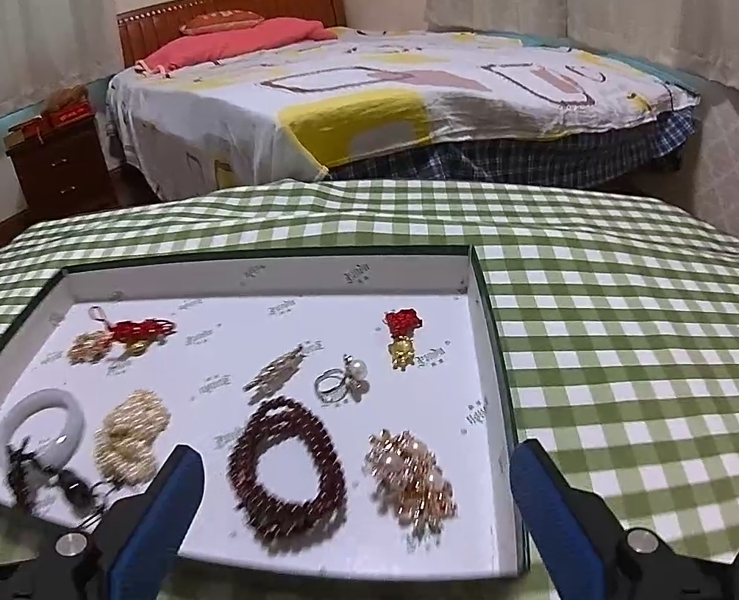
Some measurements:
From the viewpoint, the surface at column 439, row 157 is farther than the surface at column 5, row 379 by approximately 39.6 centimeters.
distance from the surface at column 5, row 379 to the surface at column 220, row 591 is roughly 23.5 centimeters
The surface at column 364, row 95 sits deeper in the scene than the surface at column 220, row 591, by 44.1 centimeters.
